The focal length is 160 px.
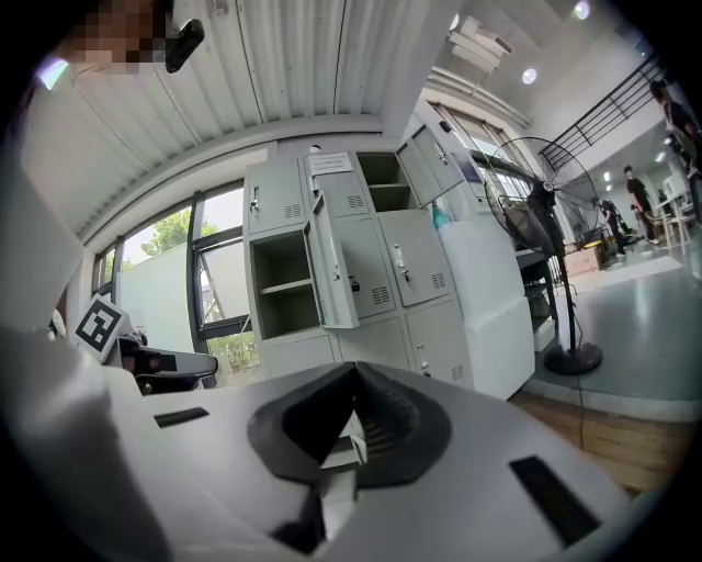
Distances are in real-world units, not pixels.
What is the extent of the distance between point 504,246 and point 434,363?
2.561 feet

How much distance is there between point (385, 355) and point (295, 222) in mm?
674

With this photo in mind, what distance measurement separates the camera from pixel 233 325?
118.0 centimetres

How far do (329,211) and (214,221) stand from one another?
1.732 meters

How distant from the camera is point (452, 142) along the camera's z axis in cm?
165.5

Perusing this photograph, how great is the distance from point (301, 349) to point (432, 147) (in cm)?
111.1

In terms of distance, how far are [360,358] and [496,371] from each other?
2.366 ft

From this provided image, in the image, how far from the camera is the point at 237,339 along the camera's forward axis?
1224 millimetres

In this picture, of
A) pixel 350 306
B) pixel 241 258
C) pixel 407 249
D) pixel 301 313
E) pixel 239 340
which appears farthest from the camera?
pixel 241 258

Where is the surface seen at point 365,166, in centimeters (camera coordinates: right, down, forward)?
(6.4, -71.5, 90.2)

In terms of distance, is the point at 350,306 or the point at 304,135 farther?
the point at 304,135

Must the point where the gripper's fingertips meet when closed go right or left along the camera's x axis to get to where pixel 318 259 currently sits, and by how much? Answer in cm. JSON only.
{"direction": "left", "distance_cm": 13.0}

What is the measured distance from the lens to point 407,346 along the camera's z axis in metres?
0.647

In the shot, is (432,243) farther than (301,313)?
No

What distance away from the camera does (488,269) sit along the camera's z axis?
2.353 feet

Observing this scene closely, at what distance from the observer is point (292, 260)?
100.3 centimetres

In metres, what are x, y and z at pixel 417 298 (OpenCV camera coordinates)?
(0.264, 0.068, 0.682)

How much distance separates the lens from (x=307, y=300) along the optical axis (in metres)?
1.009

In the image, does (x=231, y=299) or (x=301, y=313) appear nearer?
(x=301, y=313)

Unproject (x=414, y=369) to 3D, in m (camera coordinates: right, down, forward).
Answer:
(0.247, 0.368, 0.632)

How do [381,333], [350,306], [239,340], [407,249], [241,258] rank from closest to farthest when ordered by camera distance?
[350,306] < [381,333] < [407,249] < [239,340] < [241,258]

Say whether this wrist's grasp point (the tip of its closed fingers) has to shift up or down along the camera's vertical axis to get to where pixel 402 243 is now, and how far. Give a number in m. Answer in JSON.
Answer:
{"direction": "up", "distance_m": 0.229}

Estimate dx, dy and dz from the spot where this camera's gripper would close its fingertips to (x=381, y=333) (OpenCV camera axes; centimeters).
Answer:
(11.0, 15.1, 53.6)

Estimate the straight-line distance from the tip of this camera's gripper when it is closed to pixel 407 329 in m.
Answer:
0.614

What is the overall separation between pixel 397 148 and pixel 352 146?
32.27 inches

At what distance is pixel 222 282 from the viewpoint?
4.274 feet

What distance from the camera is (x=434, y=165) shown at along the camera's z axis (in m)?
0.672
